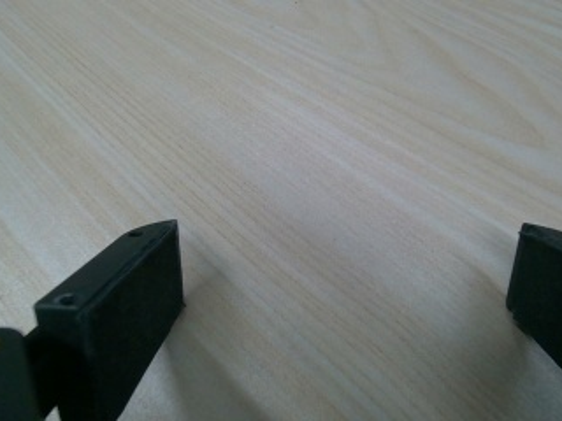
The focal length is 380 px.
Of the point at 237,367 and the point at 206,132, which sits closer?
the point at 237,367

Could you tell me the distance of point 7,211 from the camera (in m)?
0.118

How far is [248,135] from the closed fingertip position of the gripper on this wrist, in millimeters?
43

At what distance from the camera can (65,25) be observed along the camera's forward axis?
0.520 feet

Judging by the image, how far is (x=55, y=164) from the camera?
0.410 ft

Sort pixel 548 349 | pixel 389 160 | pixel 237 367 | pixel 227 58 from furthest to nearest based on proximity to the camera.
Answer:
pixel 227 58 > pixel 389 160 > pixel 237 367 > pixel 548 349

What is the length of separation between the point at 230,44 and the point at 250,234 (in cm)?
8.2

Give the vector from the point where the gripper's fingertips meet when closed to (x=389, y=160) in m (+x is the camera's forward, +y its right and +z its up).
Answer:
(0.006, 0.017, 0.022)

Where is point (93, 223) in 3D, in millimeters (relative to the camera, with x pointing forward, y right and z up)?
(114, -54, -4)

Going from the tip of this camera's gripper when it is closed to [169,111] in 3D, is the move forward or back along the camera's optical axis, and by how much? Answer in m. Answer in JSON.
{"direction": "forward", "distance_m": 0.022}

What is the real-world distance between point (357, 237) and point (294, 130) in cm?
4.3

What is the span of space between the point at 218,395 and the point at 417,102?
108mm

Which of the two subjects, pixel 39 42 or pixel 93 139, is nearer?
pixel 93 139

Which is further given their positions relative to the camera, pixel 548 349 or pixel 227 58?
pixel 227 58

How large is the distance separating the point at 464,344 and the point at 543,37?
0.417 feet

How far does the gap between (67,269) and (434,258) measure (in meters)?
0.100

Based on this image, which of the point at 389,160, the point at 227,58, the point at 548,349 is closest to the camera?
the point at 548,349

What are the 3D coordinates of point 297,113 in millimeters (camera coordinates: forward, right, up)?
(129, 6, 33)

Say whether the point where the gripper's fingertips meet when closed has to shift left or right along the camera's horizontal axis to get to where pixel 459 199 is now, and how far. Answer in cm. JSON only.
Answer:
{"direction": "right", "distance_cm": 3.6}

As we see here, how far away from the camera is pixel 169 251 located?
8.2cm

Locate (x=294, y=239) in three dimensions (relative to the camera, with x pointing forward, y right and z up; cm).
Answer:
(10.7, 0.4, -0.8)

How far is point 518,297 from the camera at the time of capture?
0.278 feet

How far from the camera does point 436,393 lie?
0.086 metres

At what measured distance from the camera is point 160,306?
7.8 centimetres

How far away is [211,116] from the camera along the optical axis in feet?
0.430

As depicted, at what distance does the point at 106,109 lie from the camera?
0.135m

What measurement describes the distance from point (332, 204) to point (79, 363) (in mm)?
74
